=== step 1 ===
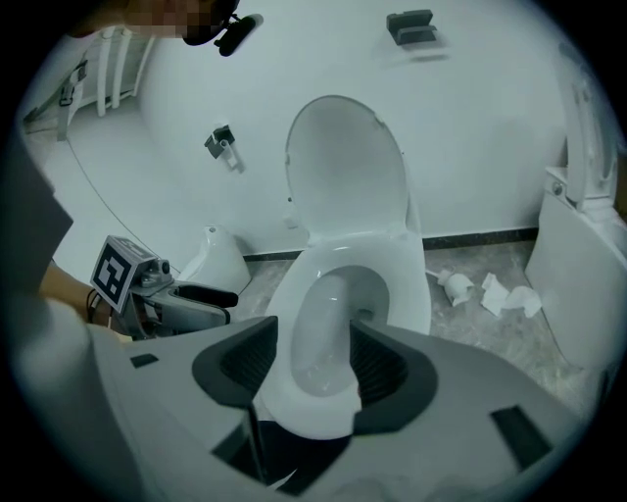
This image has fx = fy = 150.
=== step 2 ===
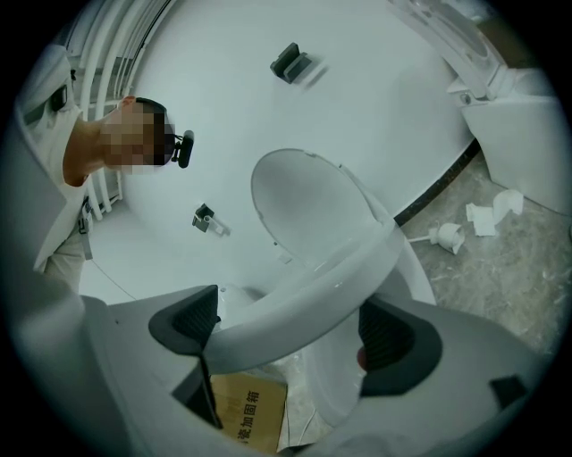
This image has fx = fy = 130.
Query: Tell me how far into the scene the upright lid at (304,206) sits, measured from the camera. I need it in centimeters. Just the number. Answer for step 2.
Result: 44.8
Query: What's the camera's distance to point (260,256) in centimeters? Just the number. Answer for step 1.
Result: 138.5
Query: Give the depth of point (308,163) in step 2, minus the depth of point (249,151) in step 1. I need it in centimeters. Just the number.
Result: -35.1
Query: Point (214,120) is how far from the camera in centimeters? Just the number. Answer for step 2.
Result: 59.8
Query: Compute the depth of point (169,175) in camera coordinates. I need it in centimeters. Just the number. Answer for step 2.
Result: 85.2
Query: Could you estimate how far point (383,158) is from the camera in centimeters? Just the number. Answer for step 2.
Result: 53.9
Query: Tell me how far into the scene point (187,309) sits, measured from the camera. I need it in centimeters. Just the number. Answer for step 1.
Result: 11.3
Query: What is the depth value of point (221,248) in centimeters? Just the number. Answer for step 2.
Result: 113.3
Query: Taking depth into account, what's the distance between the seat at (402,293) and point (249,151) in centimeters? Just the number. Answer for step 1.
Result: 98.8
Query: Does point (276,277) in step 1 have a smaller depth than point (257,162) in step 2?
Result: No
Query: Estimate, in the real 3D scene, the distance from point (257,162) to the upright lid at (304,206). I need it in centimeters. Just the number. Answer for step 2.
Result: 22.6
